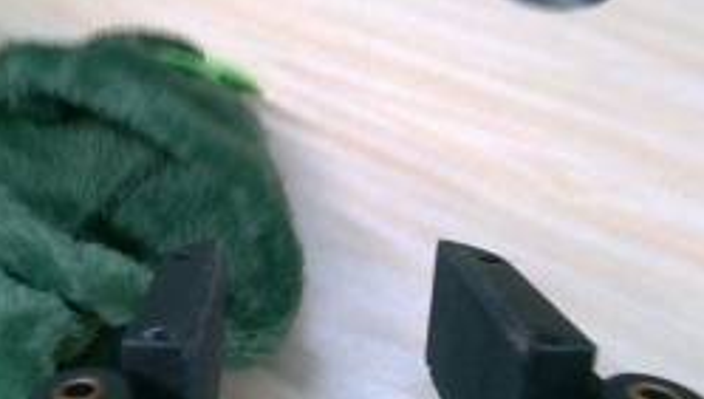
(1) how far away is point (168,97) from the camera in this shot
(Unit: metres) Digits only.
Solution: 0.141
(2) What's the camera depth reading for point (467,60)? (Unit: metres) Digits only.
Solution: 0.220
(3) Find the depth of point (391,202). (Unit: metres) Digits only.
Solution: 0.185
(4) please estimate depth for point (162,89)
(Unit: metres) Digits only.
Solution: 0.142
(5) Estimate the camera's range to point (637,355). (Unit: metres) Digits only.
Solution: 0.156
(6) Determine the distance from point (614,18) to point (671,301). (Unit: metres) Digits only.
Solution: 0.110
